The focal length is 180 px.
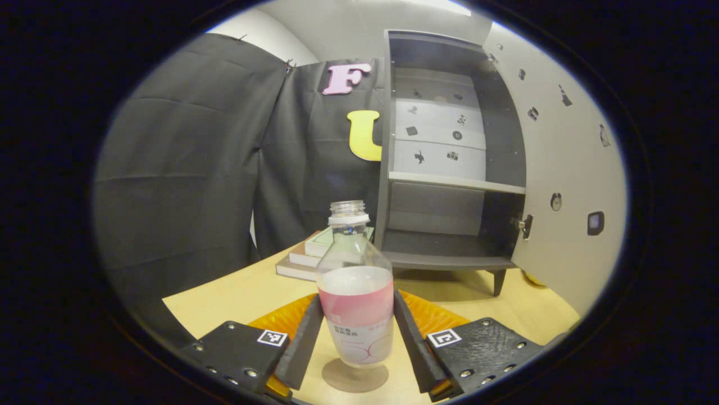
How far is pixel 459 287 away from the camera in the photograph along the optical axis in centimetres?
45.4

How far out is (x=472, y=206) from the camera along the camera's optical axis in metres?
0.582

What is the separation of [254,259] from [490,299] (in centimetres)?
136.3

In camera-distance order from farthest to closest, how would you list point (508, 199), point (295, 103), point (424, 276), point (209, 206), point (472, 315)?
point (295, 103)
point (209, 206)
point (424, 276)
point (508, 199)
point (472, 315)

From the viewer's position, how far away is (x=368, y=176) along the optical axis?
3.064ft

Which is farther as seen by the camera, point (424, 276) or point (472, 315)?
point (424, 276)

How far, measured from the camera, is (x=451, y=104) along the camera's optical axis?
579mm

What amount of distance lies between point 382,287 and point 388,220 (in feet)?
1.753

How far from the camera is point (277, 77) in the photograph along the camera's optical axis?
36.95 inches

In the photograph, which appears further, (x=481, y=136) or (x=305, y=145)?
(x=305, y=145)

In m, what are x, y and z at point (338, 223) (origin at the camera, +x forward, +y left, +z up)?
(0.126, 0.014, -0.015)

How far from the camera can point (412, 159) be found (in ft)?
2.111

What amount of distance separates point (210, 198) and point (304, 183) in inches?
21.99

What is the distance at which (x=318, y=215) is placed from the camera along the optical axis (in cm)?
102.1

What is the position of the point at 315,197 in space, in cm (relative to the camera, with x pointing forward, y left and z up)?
(100.0, 24.1, 4.5)

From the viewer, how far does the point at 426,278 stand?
0.538m

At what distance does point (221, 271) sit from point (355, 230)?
112.0cm
